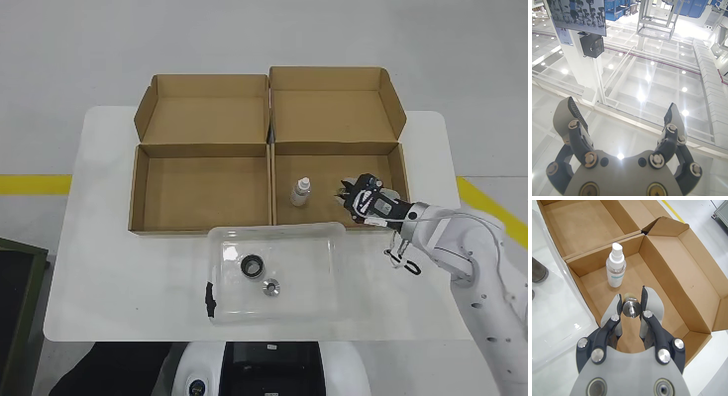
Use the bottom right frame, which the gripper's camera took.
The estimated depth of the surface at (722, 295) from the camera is 12 in.
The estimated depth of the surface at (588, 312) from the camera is 6 in.
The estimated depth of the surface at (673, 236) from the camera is 12 in.
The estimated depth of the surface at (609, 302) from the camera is 10 in.
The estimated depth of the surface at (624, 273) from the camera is 11 in.
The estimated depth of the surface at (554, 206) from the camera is 11 in.
